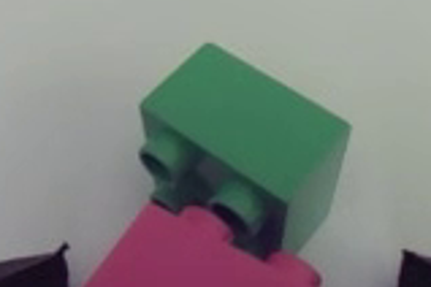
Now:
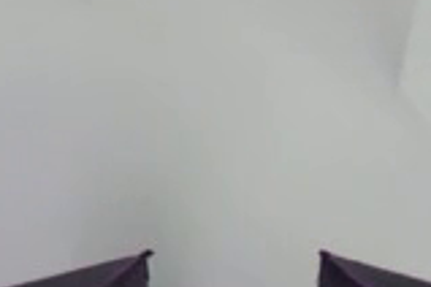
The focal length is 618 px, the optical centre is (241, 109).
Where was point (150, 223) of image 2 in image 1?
[235, 2]
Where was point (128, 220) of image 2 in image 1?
[207, 0]
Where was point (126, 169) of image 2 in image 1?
out of view
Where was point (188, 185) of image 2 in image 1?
out of view
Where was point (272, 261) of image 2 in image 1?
[396, 42]
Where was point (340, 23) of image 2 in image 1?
out of view
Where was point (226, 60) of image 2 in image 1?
out of view
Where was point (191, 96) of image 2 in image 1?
out of view
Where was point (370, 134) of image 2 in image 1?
out of view
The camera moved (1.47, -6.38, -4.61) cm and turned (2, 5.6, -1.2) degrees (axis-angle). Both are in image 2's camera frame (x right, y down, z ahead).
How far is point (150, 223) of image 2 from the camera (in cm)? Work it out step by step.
Match in image 1: (235, 2)
Lens distortion: small
With the camera's turn undone = (235, 2) rotated by (-2, -5.6, 1.2) degrees = (177, 23)
Shift in y = 23 - 223 = -200 px
Pixels from centre = 23 - 109 = -86 px
Depth = (focal length × move down - pixels from centre × move ahead) / shift = (618 × (-6.38) - (-86) × (-4.61)) / (-200) = (-3942.84 - 396.46) / (-200) = -4339.3 / (-200) = 21.7 cm
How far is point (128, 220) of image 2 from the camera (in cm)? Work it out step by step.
Match in image 1: (207, 0)
Lens distortion: small
With the camera's turn undone = (207, 0) rotated by (-2, -5.6, 1.2) degrees = (148, 20)
Shift in y = 20 - 220 = -200 px
Pixels from centre = 20 - 109 = -89 px
Depth = (focal length × move down - pixels from centre × move ahead) / shift = (618 × (-6.38) - (-89) × (-4.61)) / (-200) = (-3942.84 - 410.29) / (-200) = -4353.13 / (-200) = 21.8 cm
